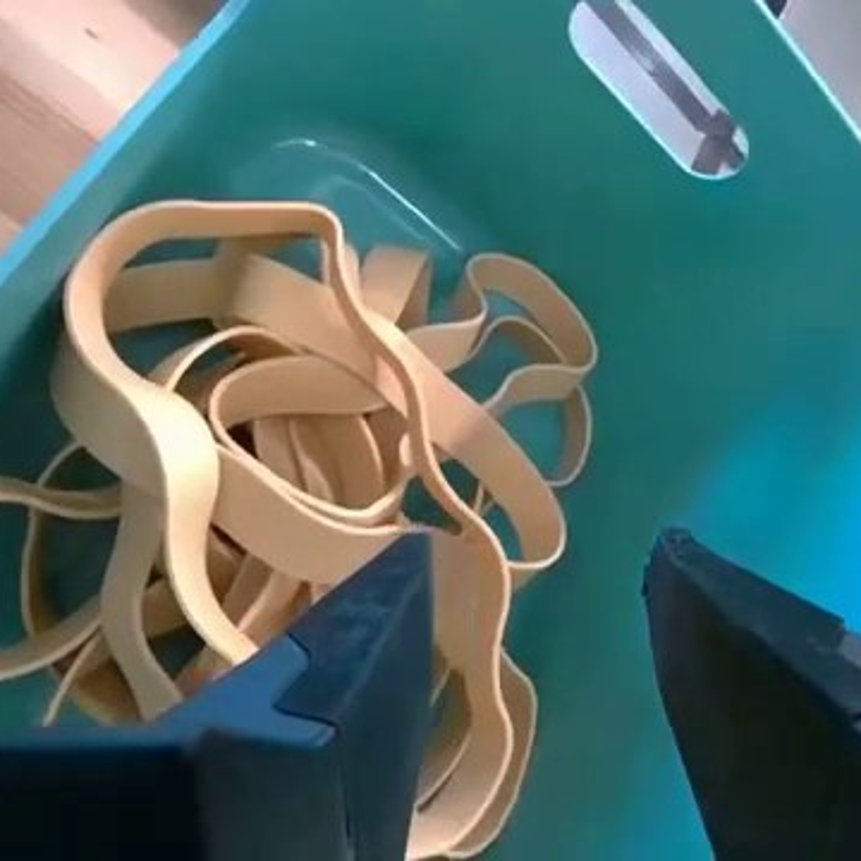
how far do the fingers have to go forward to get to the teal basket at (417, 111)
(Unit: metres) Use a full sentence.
Along the gripper's pointing direction, the teal basket at (417, 111) lies ahead of the fingertips by 0.146 metres.

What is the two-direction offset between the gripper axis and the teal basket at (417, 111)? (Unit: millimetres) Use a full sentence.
To line the gripper up with the teal basket at (417, 111) in its own frame, it should move 28 millimetres left and 64 millimetres up.

